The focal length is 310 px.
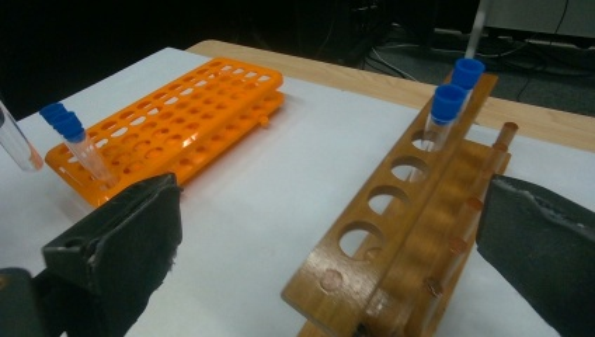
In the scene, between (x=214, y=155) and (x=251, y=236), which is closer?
(x=251, y=236)

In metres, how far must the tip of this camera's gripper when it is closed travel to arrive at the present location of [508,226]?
0.06

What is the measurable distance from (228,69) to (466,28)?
6.516 ft

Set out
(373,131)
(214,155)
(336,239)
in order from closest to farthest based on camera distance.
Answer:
(336,239)
(214,155)
(373,131)

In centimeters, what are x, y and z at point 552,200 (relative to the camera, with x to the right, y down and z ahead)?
(5.7, 0.7, 6.8)

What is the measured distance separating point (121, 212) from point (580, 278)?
95 millimetres

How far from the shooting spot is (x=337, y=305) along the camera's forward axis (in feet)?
0.43

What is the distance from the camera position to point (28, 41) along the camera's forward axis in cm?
85.6

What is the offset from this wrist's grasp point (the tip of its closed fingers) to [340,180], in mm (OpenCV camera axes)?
(34, 5, 186)

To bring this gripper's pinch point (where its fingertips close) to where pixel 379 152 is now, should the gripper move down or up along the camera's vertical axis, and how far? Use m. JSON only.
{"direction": "up", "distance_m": 0.023}

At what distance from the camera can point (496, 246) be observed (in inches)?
3.13

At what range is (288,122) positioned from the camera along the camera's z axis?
37.7 centimetres

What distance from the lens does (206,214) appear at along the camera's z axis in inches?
11.30

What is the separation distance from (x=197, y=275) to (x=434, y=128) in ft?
0.67

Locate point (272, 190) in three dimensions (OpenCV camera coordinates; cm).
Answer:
(-2.3, 2.2, 30.0)

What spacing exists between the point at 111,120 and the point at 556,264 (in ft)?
1.26

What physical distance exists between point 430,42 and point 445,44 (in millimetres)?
426

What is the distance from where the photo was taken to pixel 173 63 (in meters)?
0.55

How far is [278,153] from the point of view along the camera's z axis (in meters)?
0.34

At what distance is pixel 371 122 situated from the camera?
0.36 m

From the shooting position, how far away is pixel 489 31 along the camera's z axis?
70.45 inches

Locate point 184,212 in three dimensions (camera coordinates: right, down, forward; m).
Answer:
(-0.108, 0.043, 0.292)

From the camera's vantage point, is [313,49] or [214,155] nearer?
[214,155]

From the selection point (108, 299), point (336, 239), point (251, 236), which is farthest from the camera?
point (251, 236)

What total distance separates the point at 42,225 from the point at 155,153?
0.14m

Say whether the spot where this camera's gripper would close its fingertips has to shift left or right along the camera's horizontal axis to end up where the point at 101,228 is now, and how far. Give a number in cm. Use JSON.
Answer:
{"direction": "left", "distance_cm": 4.7}

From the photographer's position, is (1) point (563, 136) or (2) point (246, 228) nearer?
(2) point (246, 228)
